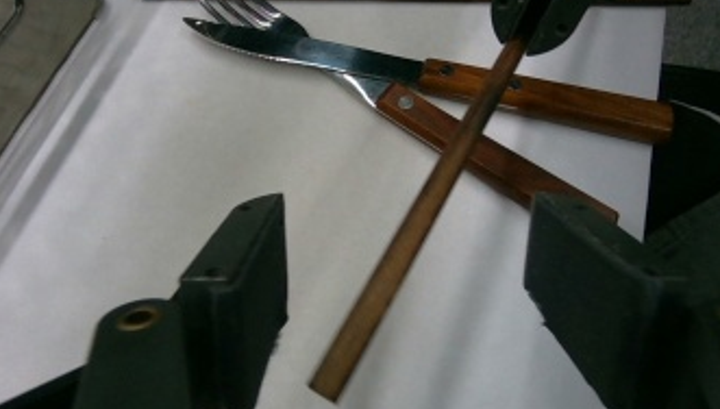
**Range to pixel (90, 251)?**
0.177 metres.

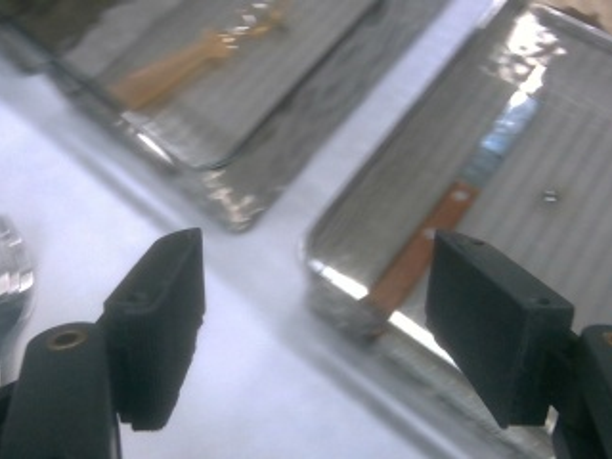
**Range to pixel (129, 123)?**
0.169 metres.

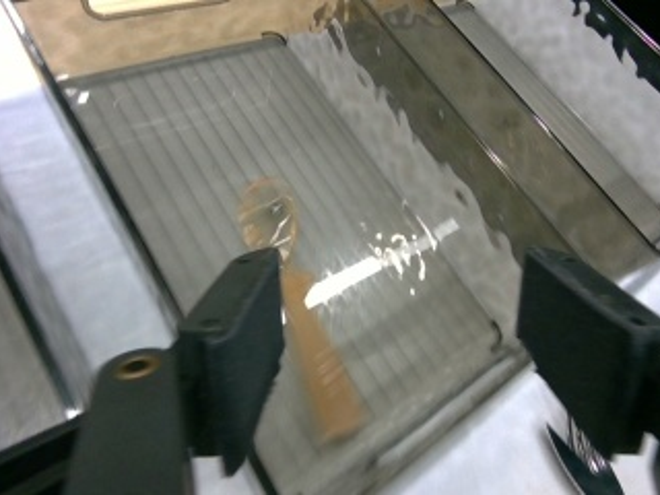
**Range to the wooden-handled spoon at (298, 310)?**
0.222 metres.

